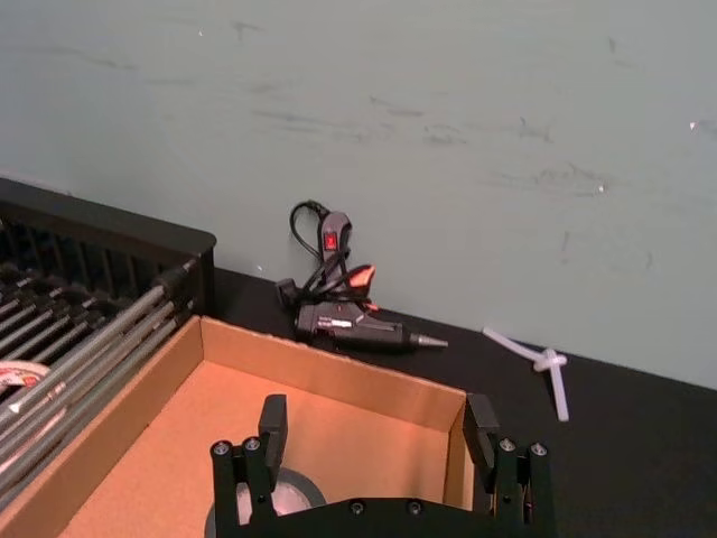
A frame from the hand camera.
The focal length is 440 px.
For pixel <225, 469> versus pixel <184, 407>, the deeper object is pixel <184, 407>.
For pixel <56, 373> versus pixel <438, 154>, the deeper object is pixel <438, 154>.
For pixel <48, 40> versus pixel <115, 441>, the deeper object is pixel <48, 40>.
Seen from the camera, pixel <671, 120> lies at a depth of 27.7 centimetres.
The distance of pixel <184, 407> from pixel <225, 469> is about 16.4 centimetres.
